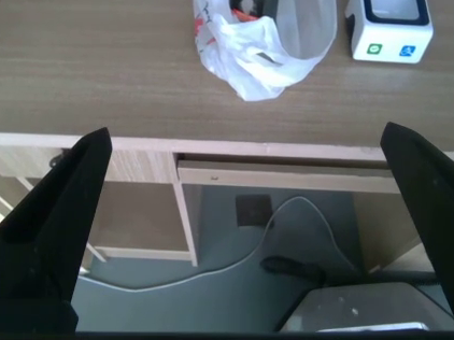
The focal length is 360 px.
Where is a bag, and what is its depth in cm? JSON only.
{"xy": [260, 54], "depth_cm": 38.1}
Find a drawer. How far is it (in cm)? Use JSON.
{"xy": [19, 161], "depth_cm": 52.4}
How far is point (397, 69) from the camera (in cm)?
50.8
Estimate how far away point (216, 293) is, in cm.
101.4
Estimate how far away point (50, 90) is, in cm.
47.8
